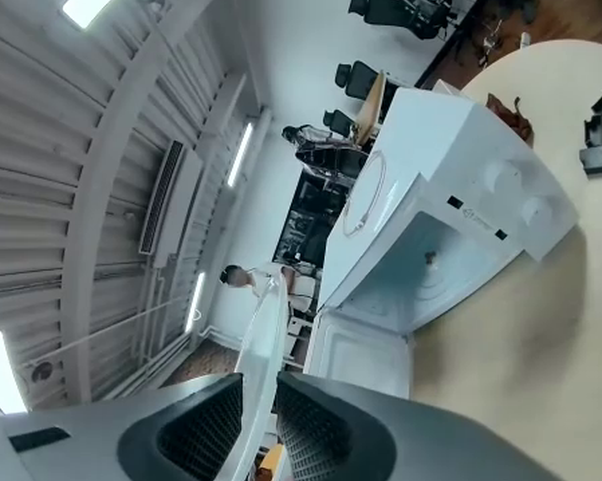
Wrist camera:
Taking depth into account, pixel (254, 200) and the microwave at pixel (439, 216) are 435.4 cm apart.
The photo places pixel (329, 259) at a depth of 53.7 cm.
The distance between the lens and pixel (435, 330) is 40.1 cm.
From where the picture was taken, the microwave at pixel (439, 216) is about 26.3 cm away.
Pixel (89, 184) and pixel (310, 208) sit about 403.8 cm from each other.
